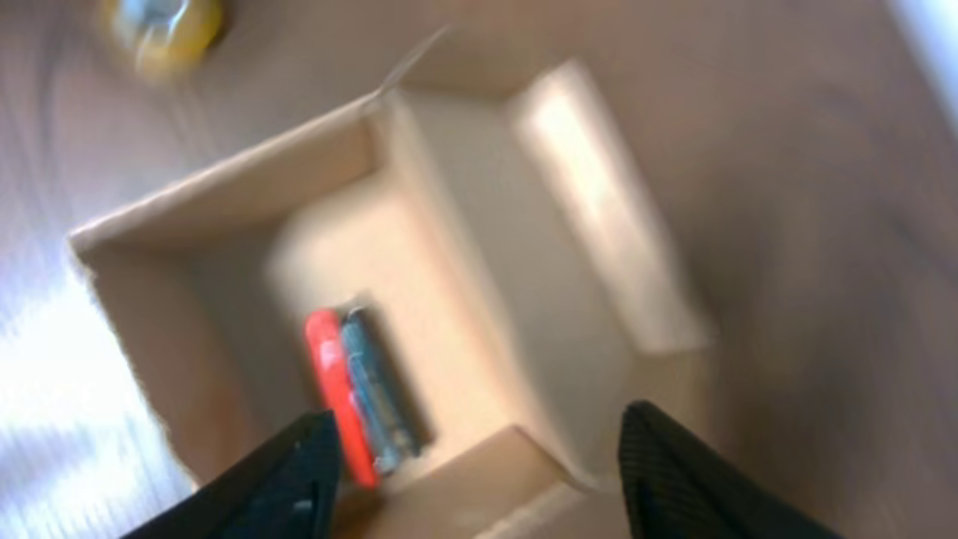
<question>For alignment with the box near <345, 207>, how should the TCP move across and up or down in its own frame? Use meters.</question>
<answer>It's 0.083 meters left and 0.022 meters down.</answer>
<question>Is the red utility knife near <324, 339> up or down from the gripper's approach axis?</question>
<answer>The gripper should go down.</answer>
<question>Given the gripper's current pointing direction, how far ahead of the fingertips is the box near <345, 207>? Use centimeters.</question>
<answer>Approximately 22.2 centimeters.</answer>
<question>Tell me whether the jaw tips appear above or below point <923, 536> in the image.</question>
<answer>The jaw tips appear above point <923, 536> in the image.</answer>
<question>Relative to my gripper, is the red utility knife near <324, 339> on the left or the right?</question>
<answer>Confirmed: left.</answer>
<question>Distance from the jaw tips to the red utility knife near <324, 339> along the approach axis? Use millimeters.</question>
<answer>I'd say 179 millimeters.</answer>
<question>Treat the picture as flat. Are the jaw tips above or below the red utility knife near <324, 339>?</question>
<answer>In the picture, the jaw tips are below the red utility knife near <324, 339>.</answer>
